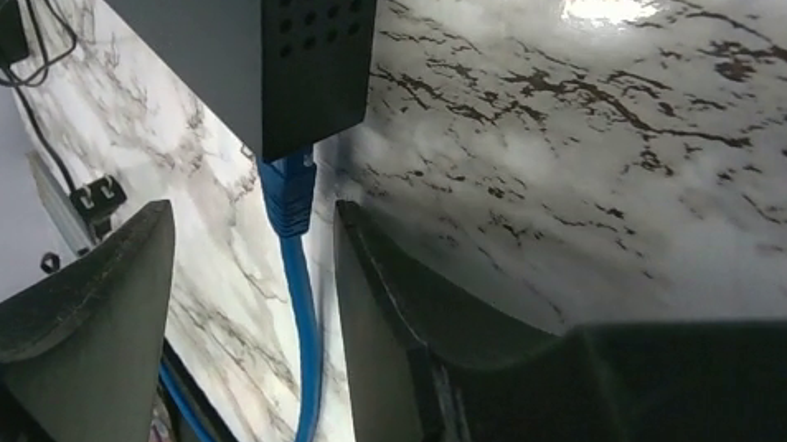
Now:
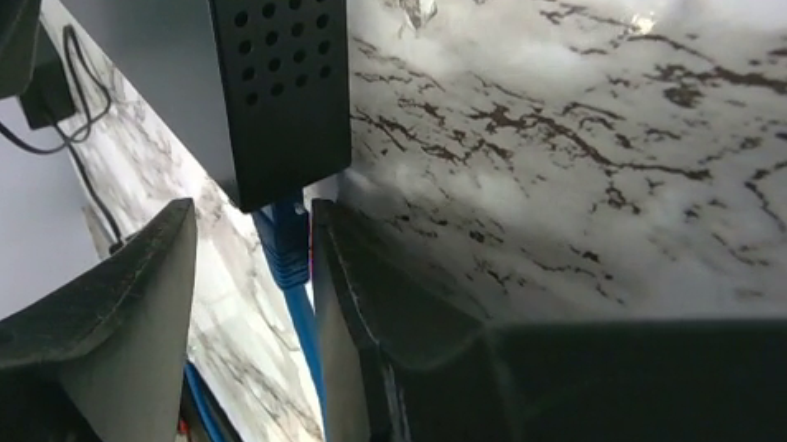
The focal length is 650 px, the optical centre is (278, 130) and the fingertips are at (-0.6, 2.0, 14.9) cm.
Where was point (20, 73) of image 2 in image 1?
out of view
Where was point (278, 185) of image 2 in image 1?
[299, 138]
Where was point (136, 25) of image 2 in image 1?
out of view
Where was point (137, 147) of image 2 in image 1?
[104, 94]
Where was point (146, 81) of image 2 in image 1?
[150, 24]
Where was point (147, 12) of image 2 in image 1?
out of view
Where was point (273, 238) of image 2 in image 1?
[280, 188]
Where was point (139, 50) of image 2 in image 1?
out of view
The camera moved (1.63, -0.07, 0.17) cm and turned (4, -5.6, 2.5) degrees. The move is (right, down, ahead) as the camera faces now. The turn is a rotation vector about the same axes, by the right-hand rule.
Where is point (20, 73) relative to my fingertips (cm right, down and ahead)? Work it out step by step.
Match in image 1: out of view, so can't triangulate
Depth by eye ≈ 21.4 cm
Right of the camera = (x - centre x) · depth / focal length = (20 - 278) · 21.4 / 650 = -8.5 cm
Down from the camera = (y - centre y) · depth / focal length = (73 - 130) · 21.4 / 650 = -1.9 cm
From the fingertips = (right, down, depth) - fingertips = (-8.5, -1.9, 21.4) - (-0.6, 2.0, 14.9) = (-7.9, -3.9, 6.5) cm
Between the fingers? no
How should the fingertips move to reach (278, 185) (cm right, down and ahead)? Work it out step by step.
Match in image 1: (299, 138)
Lens distortion: small
Corrected for the turn = (299, 138) rotated by (-4, 5.6, -2.5) degrees = (365, 181)
Shift in x = 365 - 278 = 87 px
Pixels from centre = 365 - 278 = 87 px
Depth = (focal length · move right - pixels from centre · move ahead) / shift = (650 · 1.63 - 87 · 0.17) / 87 = (1059.5 - 14.79) / 87 = 1044.71 / 87 = 12.0 cm
Right of the camera = (x - centre x) · depth / focal length = (278 - 278) · 12.0 / 650 = 0.0 cm
Down from the camera = (y - centre y) · depth / focal length = (185 - 130) · 12.0 / 650 = 1.0 cm
From the fingertips = (right, down, depth) - fingertips = (0.0, 1.0, 12.0) - (-0.6, 2.0, 14.9) = (0.6, -1.0, -2.9) cm
Between the fingers? no
